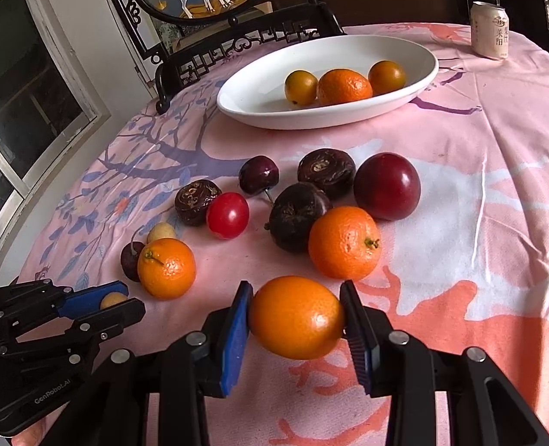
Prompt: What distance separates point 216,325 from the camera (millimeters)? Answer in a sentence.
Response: Point 216,325 is at a depth of 90 mm.

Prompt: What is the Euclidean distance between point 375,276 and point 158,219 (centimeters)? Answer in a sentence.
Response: The 3D distance between point 375,276 and point 158,219 comes to 19.2 cm.

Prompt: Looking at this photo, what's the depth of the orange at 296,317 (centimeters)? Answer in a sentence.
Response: The orange at 296,317 is at a depth of 9.5 cm.

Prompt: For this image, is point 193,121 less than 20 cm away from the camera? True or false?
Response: false

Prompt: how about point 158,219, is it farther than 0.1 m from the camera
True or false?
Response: true

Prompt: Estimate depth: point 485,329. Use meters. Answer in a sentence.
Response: Measured from the camera, point 485,329 is 0.089 m away.

